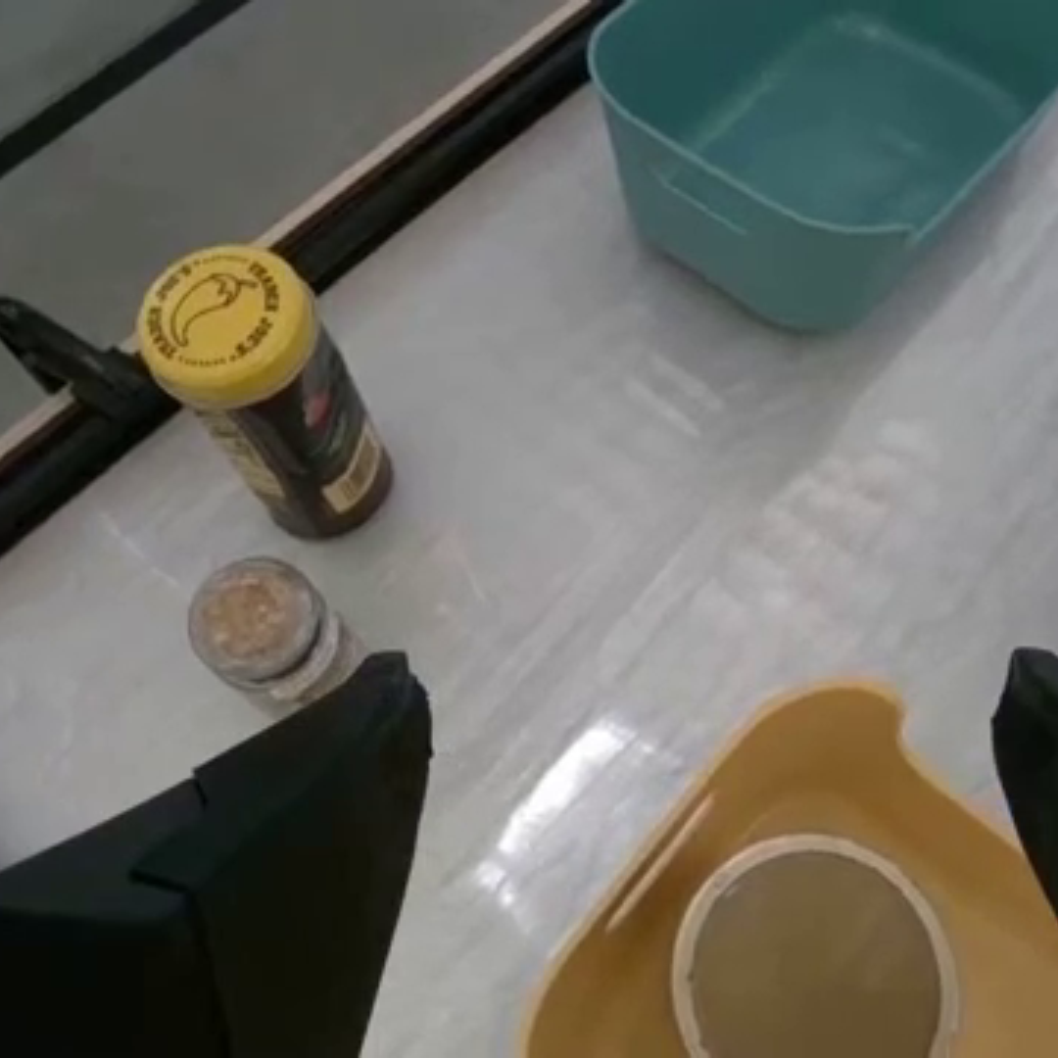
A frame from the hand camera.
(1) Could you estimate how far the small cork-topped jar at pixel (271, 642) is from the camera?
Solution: 29.0 centimeters.
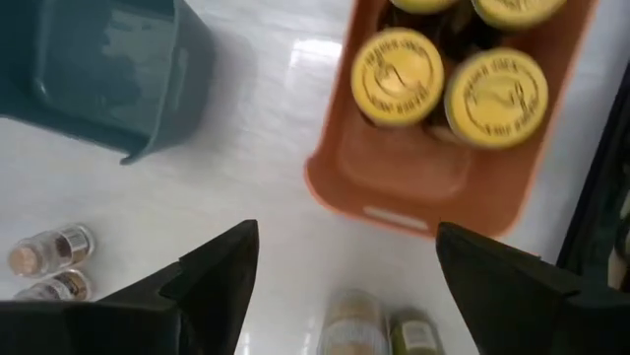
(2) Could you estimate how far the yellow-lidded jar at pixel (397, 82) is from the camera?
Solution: 17.1 centimeters.
